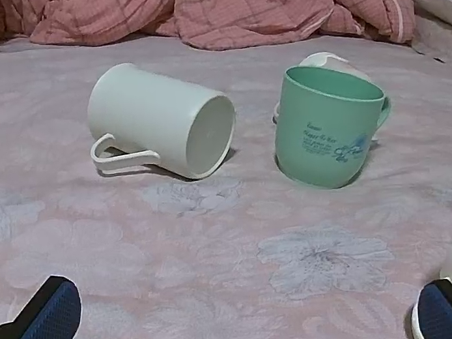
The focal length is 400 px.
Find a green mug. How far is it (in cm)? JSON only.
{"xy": [333, 113], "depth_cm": 30.8}
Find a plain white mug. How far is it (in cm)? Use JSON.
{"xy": [174, 124], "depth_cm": 30.2}
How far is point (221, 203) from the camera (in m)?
0.293
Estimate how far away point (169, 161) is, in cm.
31.2
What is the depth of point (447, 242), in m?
0.255
